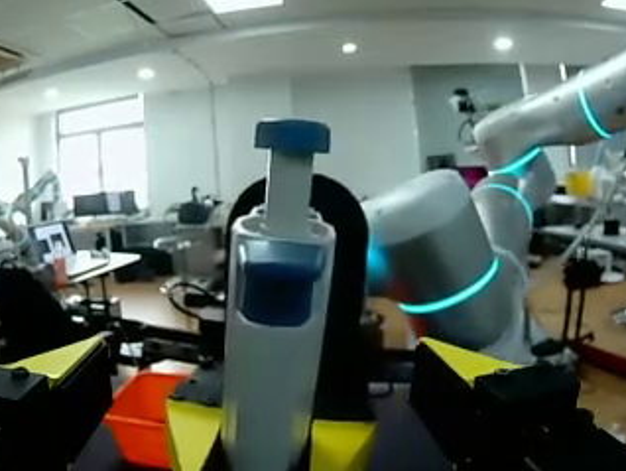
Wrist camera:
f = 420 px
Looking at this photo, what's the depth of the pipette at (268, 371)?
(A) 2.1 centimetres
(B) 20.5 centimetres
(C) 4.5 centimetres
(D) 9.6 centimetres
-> D
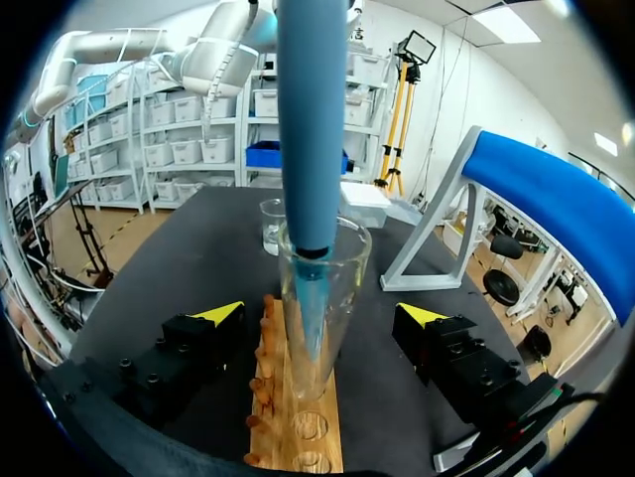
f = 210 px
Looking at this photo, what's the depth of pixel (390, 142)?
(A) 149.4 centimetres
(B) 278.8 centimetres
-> A
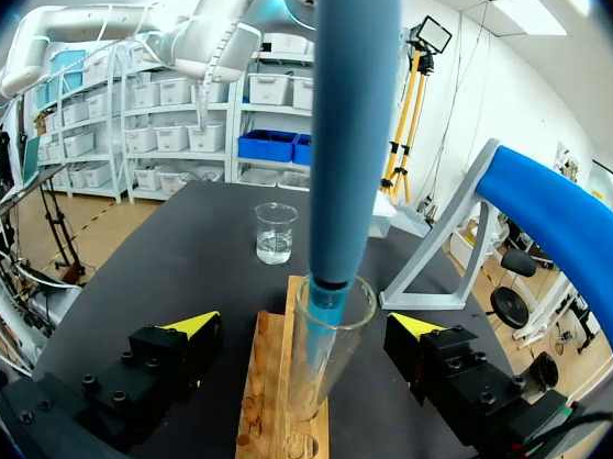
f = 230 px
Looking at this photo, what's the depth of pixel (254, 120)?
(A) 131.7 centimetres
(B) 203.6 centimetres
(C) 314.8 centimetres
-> B
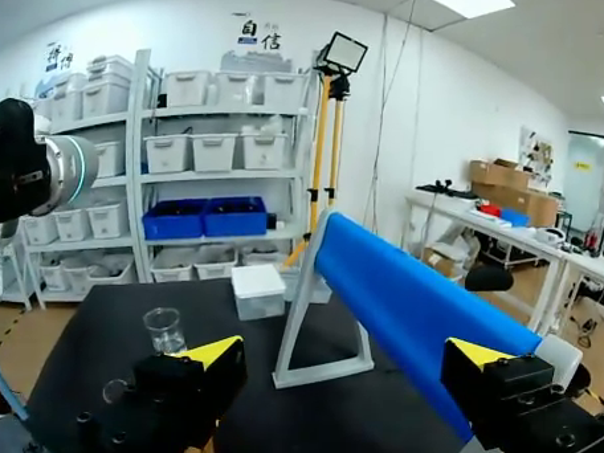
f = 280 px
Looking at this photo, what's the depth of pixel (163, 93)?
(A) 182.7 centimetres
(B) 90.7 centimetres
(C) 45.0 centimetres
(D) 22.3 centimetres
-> A
